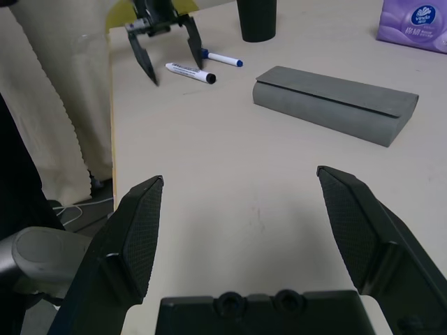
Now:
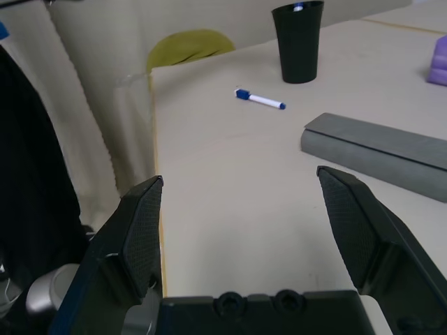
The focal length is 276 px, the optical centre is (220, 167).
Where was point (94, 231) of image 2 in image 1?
[63, 206]
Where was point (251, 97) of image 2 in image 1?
[209, 55]
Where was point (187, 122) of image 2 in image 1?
[145, 81]
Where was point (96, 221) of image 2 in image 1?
[64, 196]
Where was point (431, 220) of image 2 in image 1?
[362, 157]
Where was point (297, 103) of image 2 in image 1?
[255, 60]
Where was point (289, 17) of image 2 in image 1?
out of view
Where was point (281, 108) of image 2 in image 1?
[238, 65]
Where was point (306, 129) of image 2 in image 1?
[258, 81]
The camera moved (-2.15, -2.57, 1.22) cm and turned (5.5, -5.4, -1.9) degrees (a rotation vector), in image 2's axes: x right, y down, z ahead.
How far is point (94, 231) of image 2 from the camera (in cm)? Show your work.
Match in image 1: (63, 206)
Lens distortion: small
With the camera's turn undone = (63, 206) rotated by (-5.5, 5.4, 1.9) degrees = (92, 226)
Disparity in y = 226 - 231 = -5 px, too small to triangulate
Depth: about 135.9 cm
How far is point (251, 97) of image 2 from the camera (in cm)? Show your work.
Match in image 1: (209, 55)
Lens distortion: small
With the camera's turn undone = (209, 55) rotated by (-5.5, 5.4, 1.9) degrees = (238, 85)
Disparity in x = 238 - 251 = -13 px
Pixels from centre = 238 - 220 = 18 px
Depth = (focal length * move right - pixels from centre * move ahead) / disparity = (276 * (-2.15) - 18 * 1.22) / (-13) = (-593.4 - 21.96) / (-13) = -615.36 / (-13) = 47.3 cm
